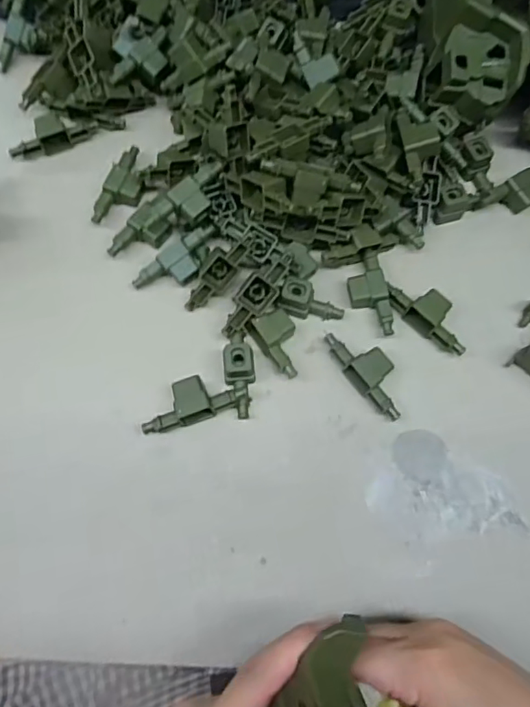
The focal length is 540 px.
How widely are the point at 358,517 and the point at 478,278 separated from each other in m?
0.191

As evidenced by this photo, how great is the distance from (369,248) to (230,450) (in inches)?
6.75

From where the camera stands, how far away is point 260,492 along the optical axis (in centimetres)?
34.2

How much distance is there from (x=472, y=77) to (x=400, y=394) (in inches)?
8.71

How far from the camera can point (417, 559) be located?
0.333 metres

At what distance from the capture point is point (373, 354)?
0.353 metres

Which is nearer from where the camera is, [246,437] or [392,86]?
[246,437]

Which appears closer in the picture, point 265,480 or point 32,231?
point 265,480

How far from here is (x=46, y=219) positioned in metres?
0.401

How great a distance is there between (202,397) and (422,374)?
14.8cm

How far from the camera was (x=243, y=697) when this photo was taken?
0.248m

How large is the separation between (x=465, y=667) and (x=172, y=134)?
15.50 inches

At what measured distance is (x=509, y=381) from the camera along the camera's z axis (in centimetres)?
37.0

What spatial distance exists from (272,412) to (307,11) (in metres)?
0.327

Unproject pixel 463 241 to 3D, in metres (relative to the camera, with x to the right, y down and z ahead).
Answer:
(0.149, -0.084, 0.398)

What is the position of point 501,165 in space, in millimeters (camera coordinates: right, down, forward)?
(191, -151, 426)

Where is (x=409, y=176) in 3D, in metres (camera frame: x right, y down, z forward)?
(0.099, -0.122, 0.363)

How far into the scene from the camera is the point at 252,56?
37.2 centimetres

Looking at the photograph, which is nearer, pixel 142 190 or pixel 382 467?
pixel 382 467

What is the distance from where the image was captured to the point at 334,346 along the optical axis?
35.8cm

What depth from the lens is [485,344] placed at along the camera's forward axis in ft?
1.233
